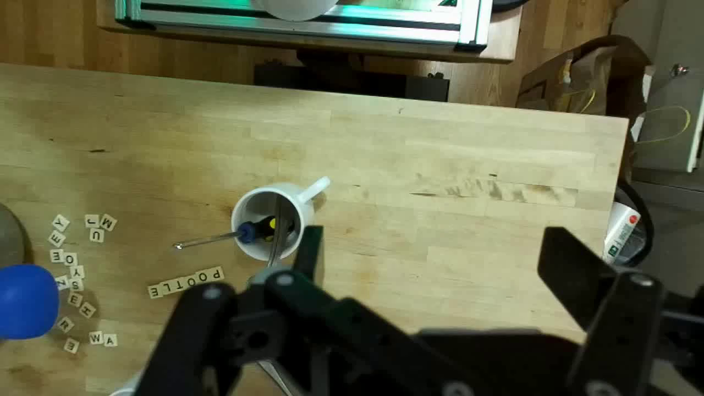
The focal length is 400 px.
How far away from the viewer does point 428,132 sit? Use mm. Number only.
509
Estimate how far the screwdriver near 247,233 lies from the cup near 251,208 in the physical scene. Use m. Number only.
0.04
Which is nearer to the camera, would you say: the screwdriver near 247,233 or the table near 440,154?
screwdriver
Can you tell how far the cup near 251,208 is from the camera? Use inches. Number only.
19
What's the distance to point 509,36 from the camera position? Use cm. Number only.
54
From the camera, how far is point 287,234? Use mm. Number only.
474
